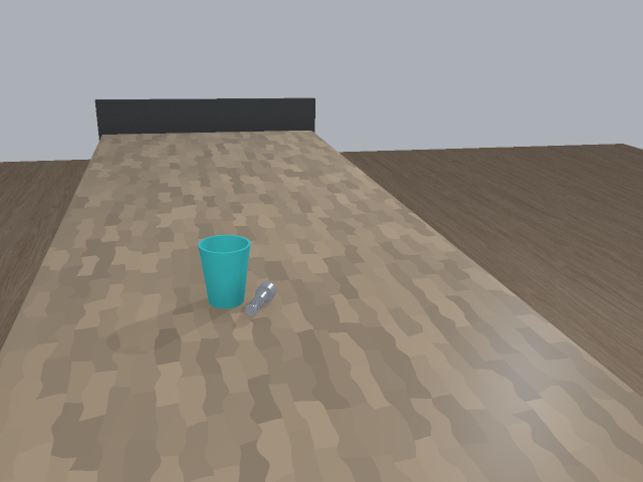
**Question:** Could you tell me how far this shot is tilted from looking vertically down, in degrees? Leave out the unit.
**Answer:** 69

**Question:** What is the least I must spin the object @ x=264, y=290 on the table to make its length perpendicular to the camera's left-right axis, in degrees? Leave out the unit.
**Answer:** 14

